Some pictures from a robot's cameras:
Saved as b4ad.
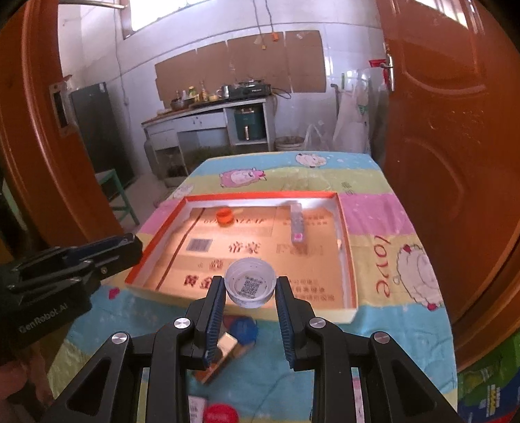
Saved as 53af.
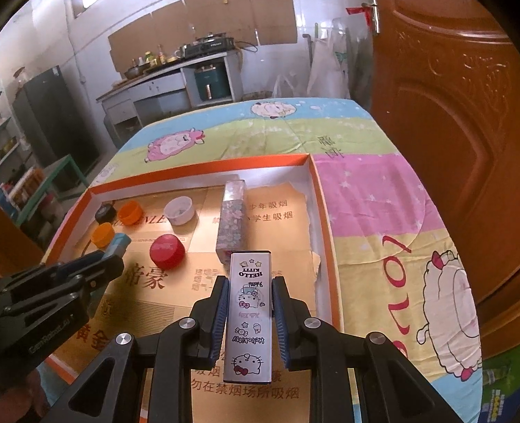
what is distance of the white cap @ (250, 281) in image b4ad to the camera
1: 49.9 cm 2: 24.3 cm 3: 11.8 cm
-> 3
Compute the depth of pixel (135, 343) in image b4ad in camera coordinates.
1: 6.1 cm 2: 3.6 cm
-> 1
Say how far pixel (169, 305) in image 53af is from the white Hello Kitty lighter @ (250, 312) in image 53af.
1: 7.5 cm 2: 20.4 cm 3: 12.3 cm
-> 1
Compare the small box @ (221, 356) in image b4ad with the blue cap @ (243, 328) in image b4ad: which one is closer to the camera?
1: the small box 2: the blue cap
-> 1
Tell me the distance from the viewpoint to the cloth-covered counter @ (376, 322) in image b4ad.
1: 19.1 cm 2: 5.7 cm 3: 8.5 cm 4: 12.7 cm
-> 1
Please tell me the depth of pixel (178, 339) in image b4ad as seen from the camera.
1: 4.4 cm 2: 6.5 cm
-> 2
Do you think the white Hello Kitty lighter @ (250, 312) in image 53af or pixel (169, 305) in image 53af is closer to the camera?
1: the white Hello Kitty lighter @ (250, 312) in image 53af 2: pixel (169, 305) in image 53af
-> 1
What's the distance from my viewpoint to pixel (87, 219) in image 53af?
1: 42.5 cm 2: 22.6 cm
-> 2
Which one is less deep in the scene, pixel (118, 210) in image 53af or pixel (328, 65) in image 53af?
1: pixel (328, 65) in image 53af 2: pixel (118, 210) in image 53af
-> 2
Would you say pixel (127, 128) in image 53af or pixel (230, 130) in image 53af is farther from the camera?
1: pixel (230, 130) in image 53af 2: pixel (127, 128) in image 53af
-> 2
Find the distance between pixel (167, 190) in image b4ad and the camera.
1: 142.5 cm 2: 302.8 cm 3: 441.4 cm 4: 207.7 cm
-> 4
